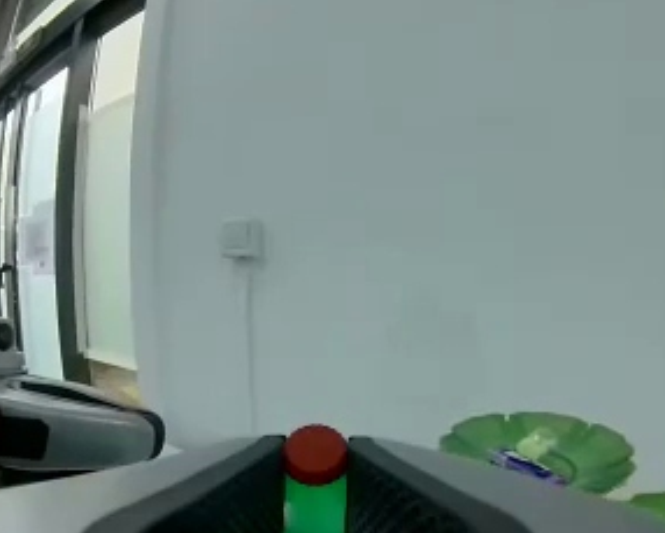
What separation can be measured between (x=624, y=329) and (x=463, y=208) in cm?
35.7

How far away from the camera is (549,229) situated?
21.87 inches

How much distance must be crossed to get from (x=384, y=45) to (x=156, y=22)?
2.383ft

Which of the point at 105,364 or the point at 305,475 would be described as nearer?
the point at 305,475

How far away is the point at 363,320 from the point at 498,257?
27.6cm

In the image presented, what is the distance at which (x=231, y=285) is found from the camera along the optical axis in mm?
790

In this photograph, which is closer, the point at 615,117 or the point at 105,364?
the point at 615,117

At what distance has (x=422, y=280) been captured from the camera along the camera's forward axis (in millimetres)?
638

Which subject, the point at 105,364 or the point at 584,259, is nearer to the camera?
the point at 584,259

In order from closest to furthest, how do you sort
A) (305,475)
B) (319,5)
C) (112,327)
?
(305,475)
(319,5)
(112,327)

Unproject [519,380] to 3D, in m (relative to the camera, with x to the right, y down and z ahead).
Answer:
(0.336, 0.203, 0.575)

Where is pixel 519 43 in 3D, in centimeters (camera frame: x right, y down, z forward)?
(35.5, -41.9, 55.7)

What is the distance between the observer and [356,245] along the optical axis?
68.2 cm

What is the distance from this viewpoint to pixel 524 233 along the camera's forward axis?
57.1 cm

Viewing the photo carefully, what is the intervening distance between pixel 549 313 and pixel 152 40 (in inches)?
48.02

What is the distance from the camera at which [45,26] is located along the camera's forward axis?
1615mm

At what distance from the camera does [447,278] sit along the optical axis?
24.43 inches

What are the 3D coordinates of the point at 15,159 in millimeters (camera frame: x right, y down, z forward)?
(-2132, -730, 1818)

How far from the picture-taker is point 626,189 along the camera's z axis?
19.85 inches

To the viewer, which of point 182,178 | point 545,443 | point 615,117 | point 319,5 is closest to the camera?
point 545,443

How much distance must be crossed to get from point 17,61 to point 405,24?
2786 millimetres

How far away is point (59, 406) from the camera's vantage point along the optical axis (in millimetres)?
137

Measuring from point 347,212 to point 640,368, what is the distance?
61.6 centimetres
